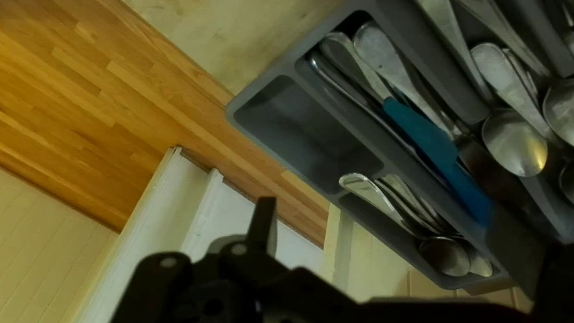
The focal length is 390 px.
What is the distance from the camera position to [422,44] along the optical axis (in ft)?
0.786

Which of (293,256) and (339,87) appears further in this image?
(293,256)

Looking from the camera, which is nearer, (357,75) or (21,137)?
(357,75)

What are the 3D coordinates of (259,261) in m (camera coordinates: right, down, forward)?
(-0.008, 0.028, 0.110)

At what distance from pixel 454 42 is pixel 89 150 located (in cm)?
191.5

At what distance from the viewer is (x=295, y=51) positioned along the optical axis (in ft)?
0.794

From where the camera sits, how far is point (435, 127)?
281mm

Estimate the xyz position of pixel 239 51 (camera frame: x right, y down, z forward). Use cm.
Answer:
(-3.5, -8.3, 30.0)

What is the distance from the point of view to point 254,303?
0.101 m

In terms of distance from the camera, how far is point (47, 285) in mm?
2027

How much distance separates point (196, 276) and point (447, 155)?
0.789 ft

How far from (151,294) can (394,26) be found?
0.625 feet

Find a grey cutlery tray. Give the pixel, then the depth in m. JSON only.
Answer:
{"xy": [303, 130], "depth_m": 0.336}

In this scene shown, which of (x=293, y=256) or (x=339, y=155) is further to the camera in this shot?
(x=293, y=256)

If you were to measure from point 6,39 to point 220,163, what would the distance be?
35.54 inches

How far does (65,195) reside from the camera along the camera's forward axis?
218.5cm

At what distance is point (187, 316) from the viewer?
108mm

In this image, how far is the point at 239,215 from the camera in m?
1.793

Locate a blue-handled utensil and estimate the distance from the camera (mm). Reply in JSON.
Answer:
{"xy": [434, 146], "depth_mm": 293}
